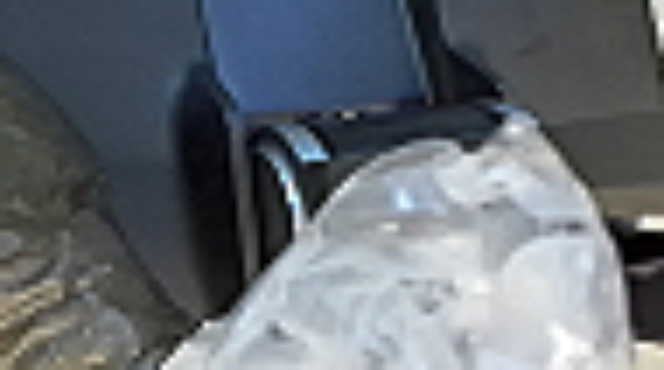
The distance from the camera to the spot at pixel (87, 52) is 38.7 cm.
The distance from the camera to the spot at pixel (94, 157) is 37.9 cm.
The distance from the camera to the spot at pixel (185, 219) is 39.7 cm.
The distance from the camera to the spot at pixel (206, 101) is 41.6 cm.
